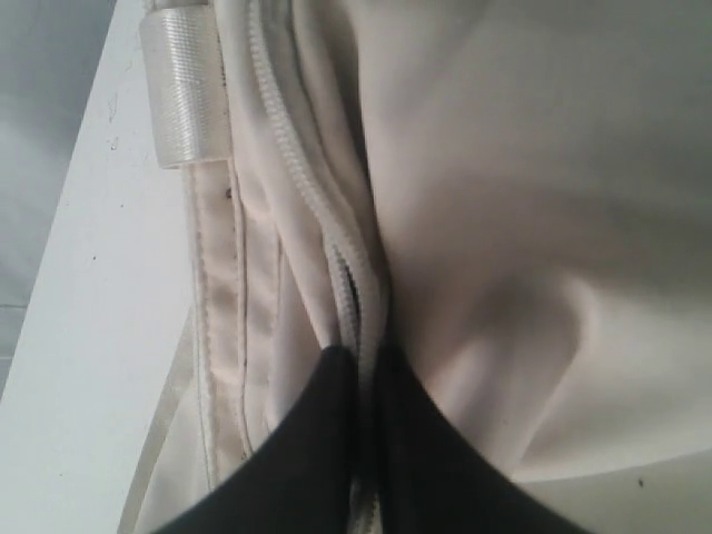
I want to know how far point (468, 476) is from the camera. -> roughly 0.071 meters
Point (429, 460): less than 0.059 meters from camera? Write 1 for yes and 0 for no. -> 0
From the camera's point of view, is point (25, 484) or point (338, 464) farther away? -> point (25, 484)
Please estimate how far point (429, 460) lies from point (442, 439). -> roughly 0.006 meters
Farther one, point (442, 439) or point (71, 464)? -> point (71, 464)
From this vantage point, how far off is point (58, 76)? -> roughly 0.431 meters
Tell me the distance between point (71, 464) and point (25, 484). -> roughly 0.060 meters
